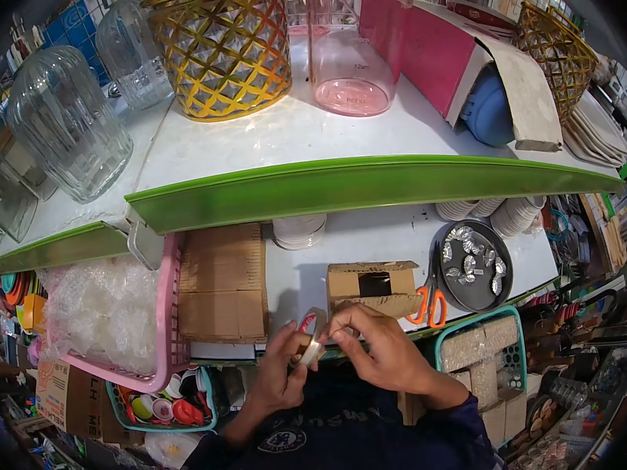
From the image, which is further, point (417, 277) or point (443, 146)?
point (417, 277)

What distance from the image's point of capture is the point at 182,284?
0.388 m

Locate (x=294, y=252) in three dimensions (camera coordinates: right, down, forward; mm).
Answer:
(-39, 35, 484)

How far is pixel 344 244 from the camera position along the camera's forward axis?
0.492 m

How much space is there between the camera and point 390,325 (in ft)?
0.747

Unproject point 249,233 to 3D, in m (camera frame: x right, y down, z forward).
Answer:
(-0.117, -0.003, 0.428)

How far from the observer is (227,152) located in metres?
0.133

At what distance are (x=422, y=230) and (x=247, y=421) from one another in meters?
0.507

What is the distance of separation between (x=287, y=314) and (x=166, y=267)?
0.233 m

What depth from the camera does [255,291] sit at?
0.383 metres

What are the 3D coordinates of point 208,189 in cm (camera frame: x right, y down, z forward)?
(-5.9, -2.5, 12.4)

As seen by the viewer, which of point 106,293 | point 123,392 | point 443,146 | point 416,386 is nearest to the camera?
point 443,146

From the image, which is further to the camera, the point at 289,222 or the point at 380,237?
the point at 380,237

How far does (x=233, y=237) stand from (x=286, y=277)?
131 mm

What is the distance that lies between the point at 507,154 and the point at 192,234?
1.608 feet

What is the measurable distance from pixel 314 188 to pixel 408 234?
16.72 inches

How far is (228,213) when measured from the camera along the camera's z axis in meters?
0.137

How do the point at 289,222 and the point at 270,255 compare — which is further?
the point at 270,255

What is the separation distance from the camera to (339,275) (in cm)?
33.8

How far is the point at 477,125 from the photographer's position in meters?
0.123

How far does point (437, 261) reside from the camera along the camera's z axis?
18.20 inches

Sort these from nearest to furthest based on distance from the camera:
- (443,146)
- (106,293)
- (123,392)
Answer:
(443,146) < (106,293) < (123,392)

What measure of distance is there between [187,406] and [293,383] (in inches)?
24.98
